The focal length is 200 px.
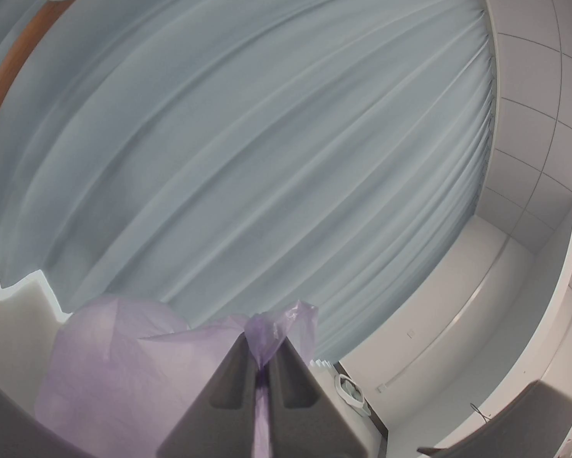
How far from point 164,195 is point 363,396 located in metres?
2.641

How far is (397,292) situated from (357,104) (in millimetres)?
1761

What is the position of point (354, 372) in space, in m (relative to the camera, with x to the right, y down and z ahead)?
(0.850, 1.665, 2.007)

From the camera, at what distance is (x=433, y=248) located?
1687 millimetres

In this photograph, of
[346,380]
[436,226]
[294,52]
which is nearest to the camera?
[294,52]

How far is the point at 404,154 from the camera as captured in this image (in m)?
0.770

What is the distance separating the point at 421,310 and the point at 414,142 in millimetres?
2154

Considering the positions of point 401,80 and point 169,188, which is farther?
point 401,80

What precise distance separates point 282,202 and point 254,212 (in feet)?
0.473

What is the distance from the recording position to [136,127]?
0.305m

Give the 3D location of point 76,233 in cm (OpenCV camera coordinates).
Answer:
(-45.9, 1.2, 29.8)

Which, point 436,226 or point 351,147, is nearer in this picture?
point 351,147

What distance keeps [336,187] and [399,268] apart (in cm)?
109.6

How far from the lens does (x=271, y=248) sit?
59.0 cm

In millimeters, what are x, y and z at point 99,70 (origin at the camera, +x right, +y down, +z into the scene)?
(-257, -231, 158)

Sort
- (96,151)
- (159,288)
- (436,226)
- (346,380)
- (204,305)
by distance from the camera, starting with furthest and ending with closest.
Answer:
(346,380) > (436,226) > (204,305) > (159,288) > (96,151)

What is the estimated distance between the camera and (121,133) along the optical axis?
285 millimetres

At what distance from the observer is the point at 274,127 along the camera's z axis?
0.473 m

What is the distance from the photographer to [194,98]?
12.79 inches

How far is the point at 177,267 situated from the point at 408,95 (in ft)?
3.242

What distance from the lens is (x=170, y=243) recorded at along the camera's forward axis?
0.445 meters

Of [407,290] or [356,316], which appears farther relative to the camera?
[407,290]

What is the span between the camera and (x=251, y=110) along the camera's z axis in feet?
1.144
